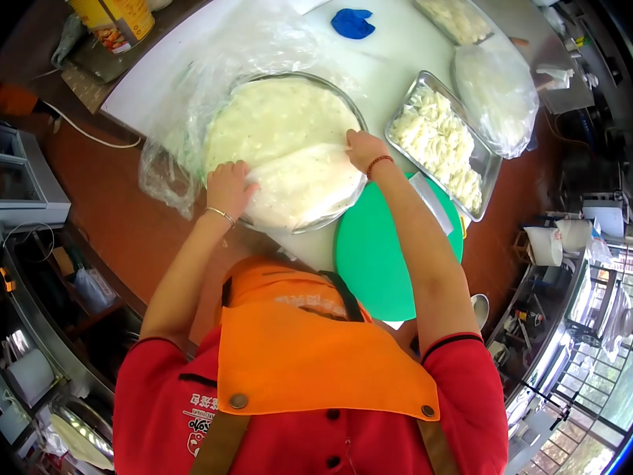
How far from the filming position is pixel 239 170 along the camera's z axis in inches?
17.59

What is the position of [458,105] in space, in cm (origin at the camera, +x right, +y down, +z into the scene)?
(50.2, -46.9, 65.7)

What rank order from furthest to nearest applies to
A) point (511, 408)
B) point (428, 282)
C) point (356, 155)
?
point (511, 408) > point (356, 155) > point (428, 282)

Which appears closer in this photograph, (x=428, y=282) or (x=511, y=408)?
(x=428, y=282)

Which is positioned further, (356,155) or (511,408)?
(511,408)

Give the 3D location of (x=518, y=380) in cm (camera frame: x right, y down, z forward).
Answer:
(142.3, 100.1, 102.2)

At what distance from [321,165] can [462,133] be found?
52.6 cm

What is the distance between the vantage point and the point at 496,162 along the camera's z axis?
26.88 inches

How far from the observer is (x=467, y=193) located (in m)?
0.658

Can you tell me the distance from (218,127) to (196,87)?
4.50 inches

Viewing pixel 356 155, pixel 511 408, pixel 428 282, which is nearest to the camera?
pixel 428 282

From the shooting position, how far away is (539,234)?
1.586 meters

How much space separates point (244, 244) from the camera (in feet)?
4.622

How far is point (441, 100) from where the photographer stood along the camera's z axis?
632mm

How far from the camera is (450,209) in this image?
2.069 ft

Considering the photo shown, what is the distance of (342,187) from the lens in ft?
1.852

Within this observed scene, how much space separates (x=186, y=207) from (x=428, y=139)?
673 mm

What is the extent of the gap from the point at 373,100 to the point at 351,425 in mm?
712

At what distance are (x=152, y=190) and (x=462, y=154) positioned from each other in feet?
2.873

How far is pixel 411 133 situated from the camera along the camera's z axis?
586mm

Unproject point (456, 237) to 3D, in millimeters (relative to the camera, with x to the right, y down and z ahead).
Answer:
(418, -2, 643)

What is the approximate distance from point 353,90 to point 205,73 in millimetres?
400
